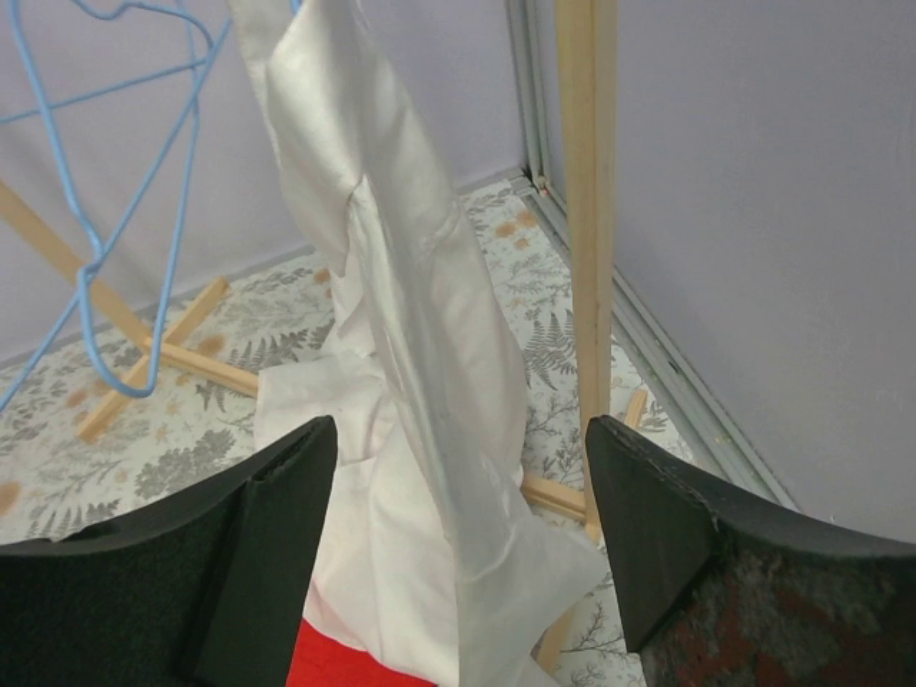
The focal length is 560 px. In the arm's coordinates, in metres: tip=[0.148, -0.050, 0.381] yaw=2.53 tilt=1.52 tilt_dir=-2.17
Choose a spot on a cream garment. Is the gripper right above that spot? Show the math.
Cream garment: at (440, 578)
Going straight down, the gripper lands at: (505, 531)
Gap right in the image ≈ -0.084 m
Gap up in the image ≈ 0.049 m (as if seen from straight overhead; perspective puts the point's pixel below the landing spot)
Image right, in the arm's axes = (cos(yaw), sin(yaw)) = (cos(2.53), sin(2.53)) = (-0.819, 0.574)
Image up, in the arm's axes = (-sin(yaw), cos(yaw)) = (-0.574, -0.819)
Move = gap right × image right + gap up × image up = -0.084 × (-0.819, 0.574) + 0.049 × (-0.574, -0.819) = (0.041, -0.088) m
Goal = tip + move = (0.148, -0.050) + (0.041, -0.088) = (0.189, -0.138) m
Distance to move = √(0.041² + (-0.088)²) = 0.097 m
Lined up (within 0.02 m)? 0.097 ≥ 0.02, so no
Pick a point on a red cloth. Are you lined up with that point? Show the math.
Red cloth: at (322, 661)
Going straight down, the gripper lands at: (505, 531)
Gap right in the image ≈ -0.188 m
Gap up in the image ≈ -0.006 m
Image right, in the arm's axes = (cos(yaw), sin(yaw)) = (cos(2.53), sin(2.53)) = (-0.819, 0.574)
Image up, in the arm's axes = (-sin(yaw), cos(yaw)) = (-0.574, -0.819)
Move = gap right × image right + gap up × image up = -0.188 × (-0.819, 0.574) + (-0.006) × (-0.574, -0.819) = (0.157, -0.103) m
Goal = tip + move = (0.148, -0.050) + (0.157, -0.103) = (0.305, -0.153) m
Distance to move = √(0.157² + (-0.103)²) = 0.188 m
Lined up (within 0.02 m)? 0.188 ≥ 0.02, so no
